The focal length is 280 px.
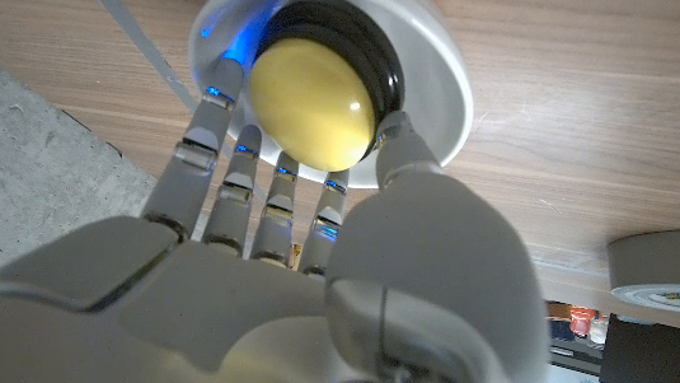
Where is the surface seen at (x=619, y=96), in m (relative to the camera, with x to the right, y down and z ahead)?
(0.165, -0.052, 0.179)

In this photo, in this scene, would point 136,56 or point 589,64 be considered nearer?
point 589,64

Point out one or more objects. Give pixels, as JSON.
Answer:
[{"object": "bowl", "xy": [430, 50]}, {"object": "yellow button", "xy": [312, 102]}]

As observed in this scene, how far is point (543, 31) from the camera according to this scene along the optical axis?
15.4cm

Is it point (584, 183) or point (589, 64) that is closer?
point (589, 64)

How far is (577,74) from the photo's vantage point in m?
0.171

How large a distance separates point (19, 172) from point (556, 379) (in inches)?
103.26

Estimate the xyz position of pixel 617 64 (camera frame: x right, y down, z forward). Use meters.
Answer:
(0.148, -0.063, 0.163)

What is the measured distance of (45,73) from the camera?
0.908 ft

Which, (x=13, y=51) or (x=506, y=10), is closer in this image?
(x=506, y=10)

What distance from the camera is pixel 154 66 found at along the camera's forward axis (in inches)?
9.33

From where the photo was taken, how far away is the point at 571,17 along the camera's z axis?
14.6cm

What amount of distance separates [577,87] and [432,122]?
0.314 ft

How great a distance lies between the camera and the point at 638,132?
0.200 m

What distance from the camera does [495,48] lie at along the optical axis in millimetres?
167

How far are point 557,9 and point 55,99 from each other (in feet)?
1.598

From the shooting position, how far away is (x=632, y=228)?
0.314m

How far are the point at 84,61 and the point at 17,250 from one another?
0.252 m
